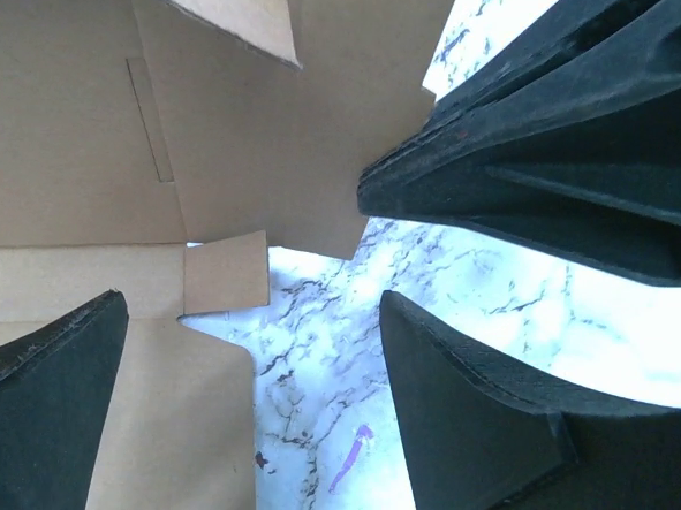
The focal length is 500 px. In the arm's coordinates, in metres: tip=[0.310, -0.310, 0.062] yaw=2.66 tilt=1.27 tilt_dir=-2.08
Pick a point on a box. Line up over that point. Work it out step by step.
Box: pixel (58, 118)
Where the gripper would land: (245, 336)
Offset right in the image ≈ -0.053 m
Offset up in the image ≈ 0.040 m
Image right, in the arm's axes = (cos(yaw), sin(yaw)) = (cos(2.66), sin(2.66)) = (-0.886, 0.463)
Image up, in the arm's axes = (-sin(yaw), cos(yaw)) = (-0.463, -0.886)
Move = offset right · image right + offset up · image up = -0.053 · (-0.886, 0.463) + 0.040 · (-0.463, -0.886) = (0.028, -0.060) m
Goal = tip + move = (0.310, -0.310) + (0.028, -0.060) = (0.338, -0.370) m
Distance to move = √(0.028² + (-0.060)²) = 0.066 m
Already lined up (within 0.02 m)? 0.066 ≥ 0.02, so no
